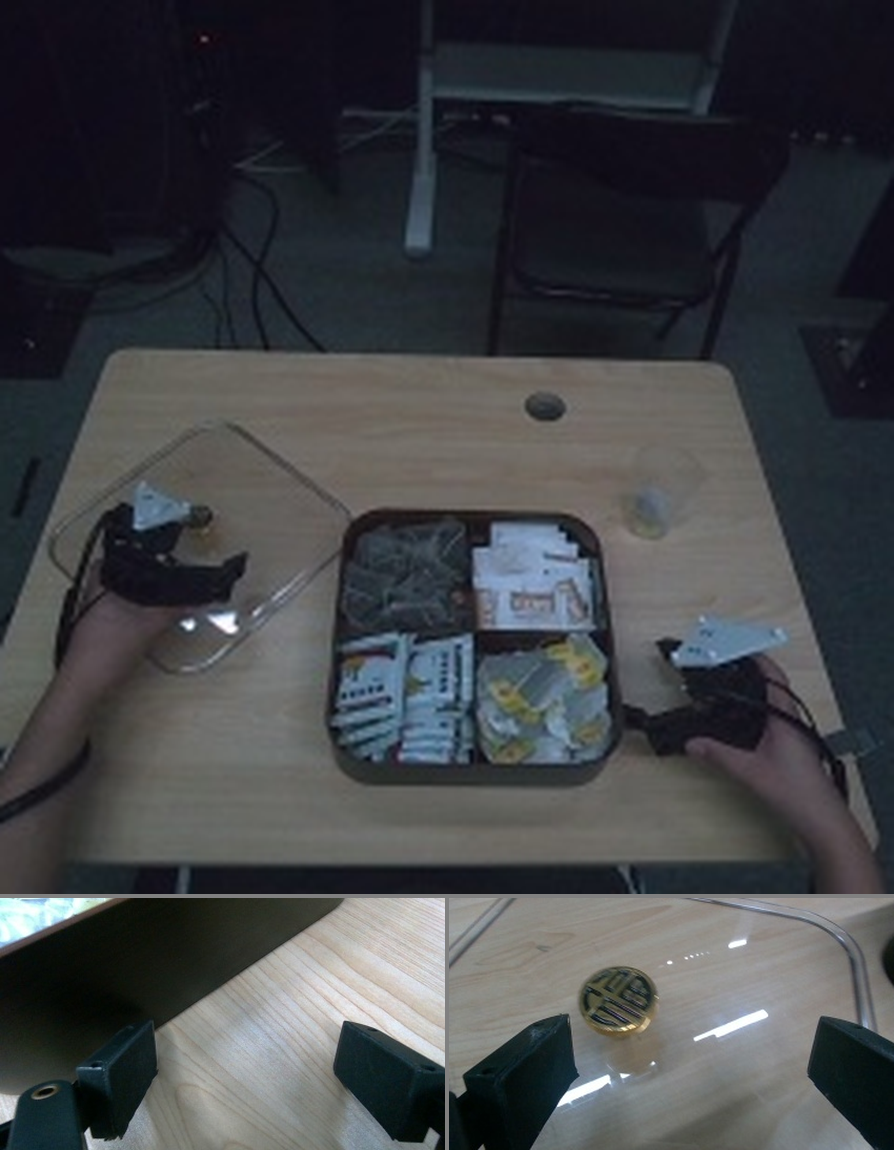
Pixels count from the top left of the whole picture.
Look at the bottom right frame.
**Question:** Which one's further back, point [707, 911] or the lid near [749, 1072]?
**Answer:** point [707, 911]

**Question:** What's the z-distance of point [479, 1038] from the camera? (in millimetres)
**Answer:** about 131 mm

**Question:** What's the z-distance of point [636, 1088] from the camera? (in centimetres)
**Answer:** about 12 cm

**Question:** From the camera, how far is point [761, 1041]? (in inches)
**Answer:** about 5 in

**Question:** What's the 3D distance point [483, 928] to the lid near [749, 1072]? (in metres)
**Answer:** about 0.19 m

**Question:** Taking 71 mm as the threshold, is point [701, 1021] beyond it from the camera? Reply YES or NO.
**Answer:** YES

